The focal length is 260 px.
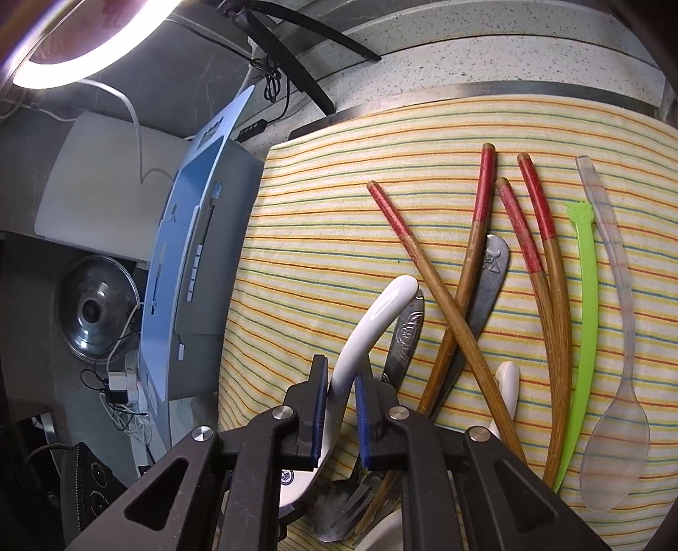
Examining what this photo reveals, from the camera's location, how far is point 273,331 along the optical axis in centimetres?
17.8

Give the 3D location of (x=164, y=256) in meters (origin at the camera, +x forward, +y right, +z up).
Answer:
(0.301, -0.245, 0.052)

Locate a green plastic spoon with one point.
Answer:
(586, 318)

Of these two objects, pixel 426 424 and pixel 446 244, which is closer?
pixel 426 424

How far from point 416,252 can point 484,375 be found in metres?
0.060

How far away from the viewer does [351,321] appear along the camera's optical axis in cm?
14.1

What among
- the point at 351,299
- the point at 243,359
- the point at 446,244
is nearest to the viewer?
the point at 446,244

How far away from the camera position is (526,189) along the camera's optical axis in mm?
92

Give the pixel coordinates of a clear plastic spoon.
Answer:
(618, 424)

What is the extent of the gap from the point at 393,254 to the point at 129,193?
0.543 meters

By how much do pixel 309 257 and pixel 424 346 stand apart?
0.297ft

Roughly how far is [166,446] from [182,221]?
28.9 cm

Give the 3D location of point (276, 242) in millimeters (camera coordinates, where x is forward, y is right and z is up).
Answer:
(188, -48, 39)

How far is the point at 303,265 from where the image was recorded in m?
0.168

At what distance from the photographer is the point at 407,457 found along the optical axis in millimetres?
61

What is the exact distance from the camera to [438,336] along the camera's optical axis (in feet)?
0.371

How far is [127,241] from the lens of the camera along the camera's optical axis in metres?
0.385

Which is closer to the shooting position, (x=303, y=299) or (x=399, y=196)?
(x=399, y=196)

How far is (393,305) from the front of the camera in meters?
0.097
